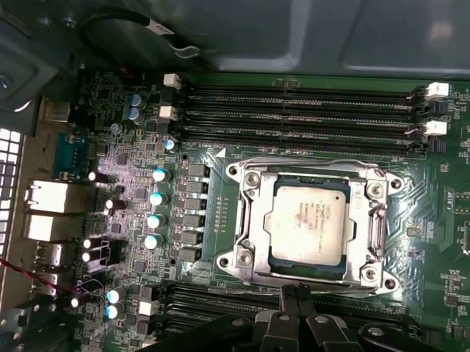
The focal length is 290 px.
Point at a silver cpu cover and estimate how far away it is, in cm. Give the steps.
Position in the image: (324, 219)
Endpoints: (237, 215), (385, 231)
Span in the image = sqrt((385 - 237)^2 + (231 - 215)^2) = 149 px
Real span ≈ 8.2 cm
Depth = focal length * real span / span in the image = 290 * 8.2 / 149 = 16.0 cm
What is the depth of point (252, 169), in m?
0.174
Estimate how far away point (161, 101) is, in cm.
19.1
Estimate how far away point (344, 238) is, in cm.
16.1
